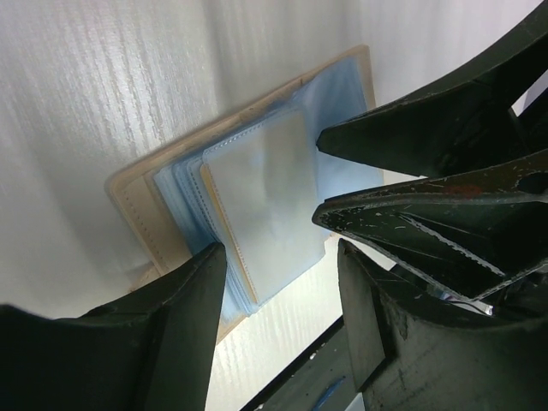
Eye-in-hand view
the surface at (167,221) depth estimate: 13.4 centimetres
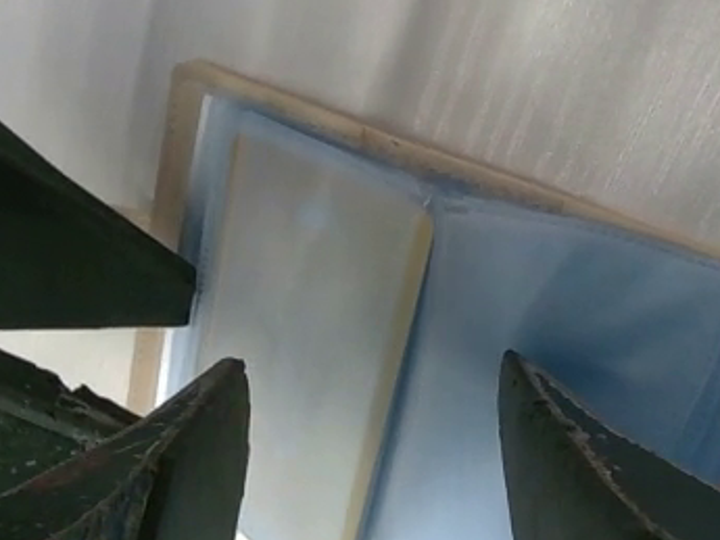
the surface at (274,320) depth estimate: 18.2 centimetres
